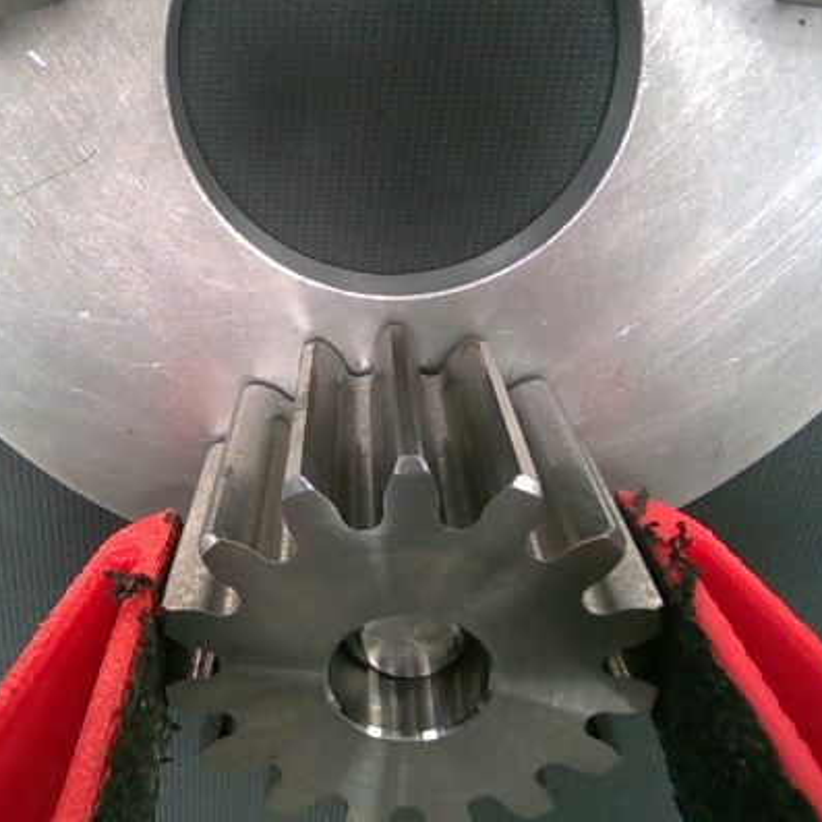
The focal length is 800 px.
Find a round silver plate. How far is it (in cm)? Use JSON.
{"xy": [781, 206], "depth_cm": 8.8}
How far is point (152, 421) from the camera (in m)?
0.102
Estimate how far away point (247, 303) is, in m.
0.095
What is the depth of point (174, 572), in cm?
7.9
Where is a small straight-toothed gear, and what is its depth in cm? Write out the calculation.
Location: (408, 584)
Edge pixels: (172, 574), (649, 574)
Apparent size = 649 − 172 = 477 px
True size ≈ 4.6 cm
Distance = focal length × true size / apparent size = 800 × 4.6 / 477 = 7.7 cm
